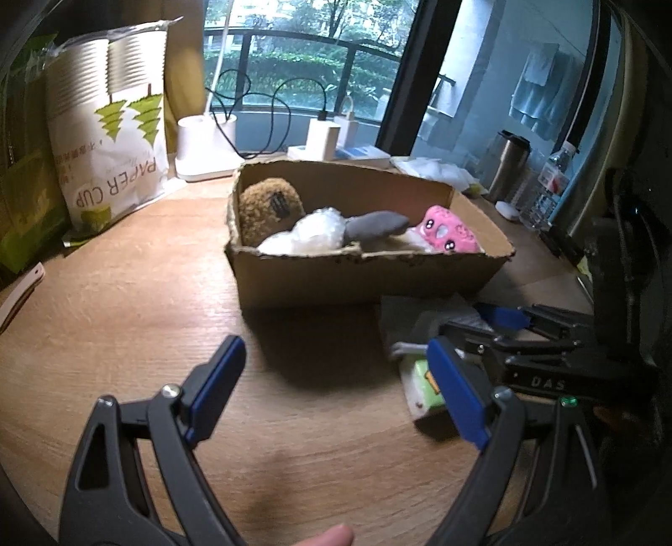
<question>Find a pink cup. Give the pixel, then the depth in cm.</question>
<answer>There isn't a pink cup in this view.</answer>
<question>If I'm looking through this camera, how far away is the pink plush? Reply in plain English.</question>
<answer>The estimated depth of the pink plush from the camera is 25.5 cm.</answer>
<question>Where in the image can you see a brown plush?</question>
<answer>x=269, y=208</answer>
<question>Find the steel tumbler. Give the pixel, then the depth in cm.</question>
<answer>x=508, y=164, 42.2 cm</answer>
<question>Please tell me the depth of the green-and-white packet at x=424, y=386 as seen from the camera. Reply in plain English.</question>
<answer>The camera depth at the green-and-white packet at x=424, y=386 is 14.6 cm.</answer>
